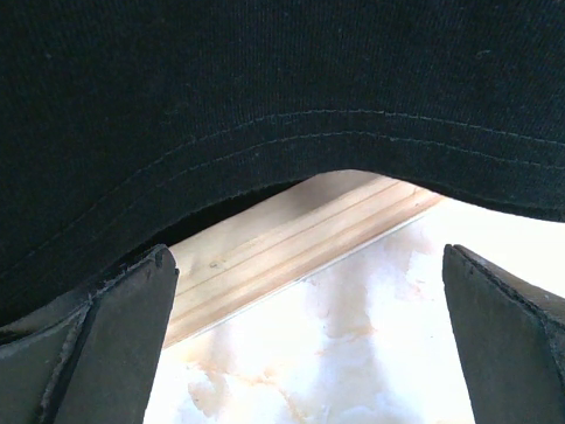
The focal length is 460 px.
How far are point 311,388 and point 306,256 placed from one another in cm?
5.9

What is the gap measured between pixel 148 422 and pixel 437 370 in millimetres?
129

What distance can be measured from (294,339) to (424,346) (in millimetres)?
59

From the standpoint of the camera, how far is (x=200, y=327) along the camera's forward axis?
222 mm

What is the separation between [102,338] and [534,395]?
0.293 feet

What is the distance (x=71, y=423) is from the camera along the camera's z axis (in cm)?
8.9

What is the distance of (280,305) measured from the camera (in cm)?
22.6

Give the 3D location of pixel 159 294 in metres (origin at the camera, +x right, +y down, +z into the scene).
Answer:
(-0.036, 0.024, 0.136)

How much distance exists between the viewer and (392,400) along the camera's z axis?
0.193m

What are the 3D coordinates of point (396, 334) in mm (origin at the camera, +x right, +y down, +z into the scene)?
(52, 56, 208)

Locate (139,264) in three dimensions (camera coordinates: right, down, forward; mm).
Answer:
(-39, 14, 126)

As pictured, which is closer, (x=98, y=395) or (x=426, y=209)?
(x=98, y=395)

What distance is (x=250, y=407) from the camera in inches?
7.96

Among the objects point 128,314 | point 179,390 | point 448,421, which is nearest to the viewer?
point 128,314

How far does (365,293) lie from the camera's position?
22.2 cm

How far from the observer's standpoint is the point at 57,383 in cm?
8.4

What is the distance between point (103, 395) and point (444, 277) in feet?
0.335

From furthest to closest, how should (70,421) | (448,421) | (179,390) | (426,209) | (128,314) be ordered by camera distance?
(426,209), (179,390), (448,421), (128,314), (70,421)

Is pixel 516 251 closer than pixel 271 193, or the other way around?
pixel 271 193

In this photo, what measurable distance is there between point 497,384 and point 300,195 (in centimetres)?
10.8

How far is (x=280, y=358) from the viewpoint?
212mm

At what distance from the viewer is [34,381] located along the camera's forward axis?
77 mm

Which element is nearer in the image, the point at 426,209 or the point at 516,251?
the point at 516,251
